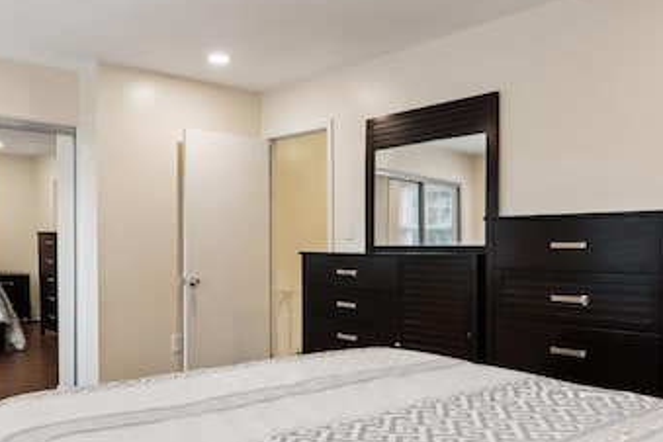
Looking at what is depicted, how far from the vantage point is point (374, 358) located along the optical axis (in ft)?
7.48

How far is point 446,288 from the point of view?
3290 mm

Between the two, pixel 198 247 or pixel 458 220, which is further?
pixel 198 247

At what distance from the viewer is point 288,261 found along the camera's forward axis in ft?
18.1

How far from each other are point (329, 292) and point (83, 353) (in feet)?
6.12

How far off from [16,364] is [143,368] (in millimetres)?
854

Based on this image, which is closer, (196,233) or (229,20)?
(229,20)

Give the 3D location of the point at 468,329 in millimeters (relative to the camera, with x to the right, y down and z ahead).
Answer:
(714, 570, 3170)

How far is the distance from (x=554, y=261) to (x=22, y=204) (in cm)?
352

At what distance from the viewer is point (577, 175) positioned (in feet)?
10.3

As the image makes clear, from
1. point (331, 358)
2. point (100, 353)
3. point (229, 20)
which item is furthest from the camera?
point (100, 353)

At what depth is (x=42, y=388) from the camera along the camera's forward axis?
13.9ft

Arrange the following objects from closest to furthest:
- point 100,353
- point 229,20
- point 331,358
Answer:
point 331,358
point 229,20
point 100,353

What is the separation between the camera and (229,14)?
3448 mm

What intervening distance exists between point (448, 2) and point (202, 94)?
2.25 metres

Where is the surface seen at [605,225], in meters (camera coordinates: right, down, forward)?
(1.15, 0.02, 2.58)

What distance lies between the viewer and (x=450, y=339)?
325 centimetres

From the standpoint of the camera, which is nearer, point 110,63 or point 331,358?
point 331,358

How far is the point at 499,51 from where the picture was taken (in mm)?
3518

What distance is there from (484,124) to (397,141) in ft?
2.14

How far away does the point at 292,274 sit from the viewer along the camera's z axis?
5472 mm

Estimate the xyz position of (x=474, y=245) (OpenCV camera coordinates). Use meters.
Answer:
(0.85, 0.15, 3.63)

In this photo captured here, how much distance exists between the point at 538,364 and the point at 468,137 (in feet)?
4.74
